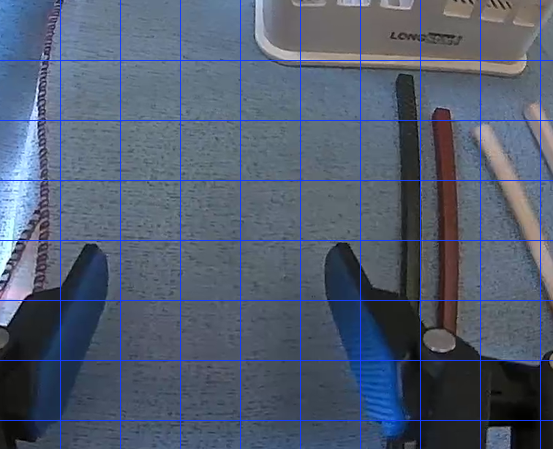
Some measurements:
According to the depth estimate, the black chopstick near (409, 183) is 16.9 cm from the camera.
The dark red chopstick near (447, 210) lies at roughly 16.4 cm from the camera.
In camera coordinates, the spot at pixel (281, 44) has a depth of 18.5 cm.
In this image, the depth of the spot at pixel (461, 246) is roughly 16.2 cm.
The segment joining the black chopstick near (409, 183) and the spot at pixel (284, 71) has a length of 7.2 cm.
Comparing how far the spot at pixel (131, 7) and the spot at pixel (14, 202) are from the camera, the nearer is the spot at pixel (14, 202).
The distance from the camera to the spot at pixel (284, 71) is 18.6 cm.
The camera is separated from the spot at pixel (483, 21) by 16.6 cm.
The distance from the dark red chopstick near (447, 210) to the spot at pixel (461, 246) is 1.5 cm.
